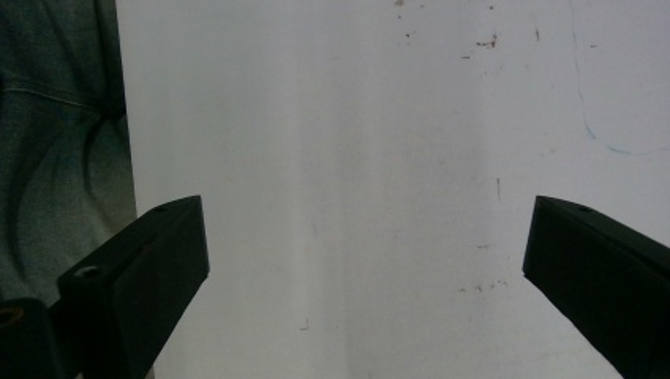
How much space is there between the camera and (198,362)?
0.224 m

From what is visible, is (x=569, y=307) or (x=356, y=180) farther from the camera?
(x=356, y=180)

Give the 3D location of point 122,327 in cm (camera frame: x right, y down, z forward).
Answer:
(-3.8, 2.5, 6.1)

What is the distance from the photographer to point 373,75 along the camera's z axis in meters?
0.227

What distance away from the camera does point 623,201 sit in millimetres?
231

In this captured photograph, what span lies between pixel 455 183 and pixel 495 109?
0.057 metres

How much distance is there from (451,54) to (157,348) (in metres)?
0.230

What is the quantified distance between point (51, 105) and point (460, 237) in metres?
0.388

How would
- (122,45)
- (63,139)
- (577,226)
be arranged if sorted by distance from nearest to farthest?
1. (577,226)
2. (122,45)
3. (63,139)

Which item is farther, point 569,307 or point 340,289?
point 340,289

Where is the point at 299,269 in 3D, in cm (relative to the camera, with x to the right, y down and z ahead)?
(-2.3, 5.3, 22.6)

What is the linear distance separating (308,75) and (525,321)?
0.719 feet

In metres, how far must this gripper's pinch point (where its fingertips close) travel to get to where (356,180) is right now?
0.115

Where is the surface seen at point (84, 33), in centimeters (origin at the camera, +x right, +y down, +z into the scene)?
(-25.1, -15.6, 34.2)

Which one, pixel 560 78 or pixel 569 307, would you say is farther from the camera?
pixel 560 78

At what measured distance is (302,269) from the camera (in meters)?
0.226

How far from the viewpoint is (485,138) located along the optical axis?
229 millimetres

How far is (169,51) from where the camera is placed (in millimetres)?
224

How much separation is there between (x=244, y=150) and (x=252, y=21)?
0.086 metres

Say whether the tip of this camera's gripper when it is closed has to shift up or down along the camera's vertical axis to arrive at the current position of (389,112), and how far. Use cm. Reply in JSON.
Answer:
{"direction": "up", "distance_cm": 5.7}

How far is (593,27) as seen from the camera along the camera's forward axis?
0.757 ft

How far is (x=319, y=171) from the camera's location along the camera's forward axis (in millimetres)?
226

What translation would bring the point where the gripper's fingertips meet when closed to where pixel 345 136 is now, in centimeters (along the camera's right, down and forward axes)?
(-0.2, -4.1, 11.4)

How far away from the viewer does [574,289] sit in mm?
81

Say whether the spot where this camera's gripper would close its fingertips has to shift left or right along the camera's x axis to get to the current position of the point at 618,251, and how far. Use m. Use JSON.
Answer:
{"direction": "right", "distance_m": 0.048}

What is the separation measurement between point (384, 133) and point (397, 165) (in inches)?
0.88

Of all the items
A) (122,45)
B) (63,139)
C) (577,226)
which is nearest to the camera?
(577,226)
